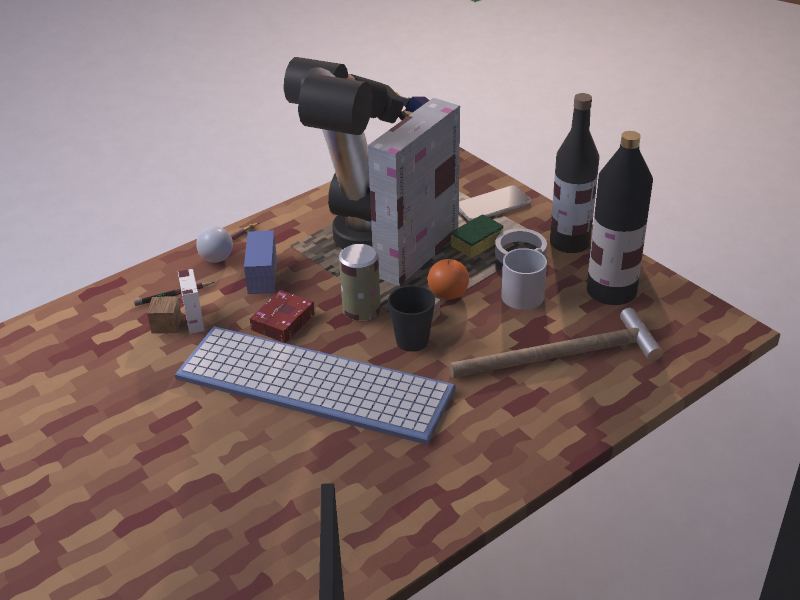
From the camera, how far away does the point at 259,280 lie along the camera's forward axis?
75.51 inches

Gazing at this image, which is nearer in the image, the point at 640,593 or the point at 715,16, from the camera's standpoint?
the point at 640,593

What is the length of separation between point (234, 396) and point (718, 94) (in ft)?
9.024

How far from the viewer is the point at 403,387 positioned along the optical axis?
5.613 feet

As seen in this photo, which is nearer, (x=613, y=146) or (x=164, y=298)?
(x=164, y=298)

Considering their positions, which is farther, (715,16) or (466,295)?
(715,16)

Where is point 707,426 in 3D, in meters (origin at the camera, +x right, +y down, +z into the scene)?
(0.737, 0.303, 2.603)

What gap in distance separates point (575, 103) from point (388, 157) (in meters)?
0.342

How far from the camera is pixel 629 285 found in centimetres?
186.8

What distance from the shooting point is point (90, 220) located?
11.022ft

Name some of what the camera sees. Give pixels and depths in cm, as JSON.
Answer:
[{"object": "bottle", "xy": [575, 183], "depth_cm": 191.9}, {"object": "cup", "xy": [411, 316], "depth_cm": 174.3}]

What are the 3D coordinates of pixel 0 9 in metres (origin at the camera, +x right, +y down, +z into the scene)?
(-1.712, -1.245, 4.655)

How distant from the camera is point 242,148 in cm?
368.5

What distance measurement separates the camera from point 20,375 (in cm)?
177.8

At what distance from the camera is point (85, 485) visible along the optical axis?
158.6 cm

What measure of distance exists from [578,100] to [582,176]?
0.454 feet

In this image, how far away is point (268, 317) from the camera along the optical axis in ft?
6.031

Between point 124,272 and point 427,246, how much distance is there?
21.99 inches
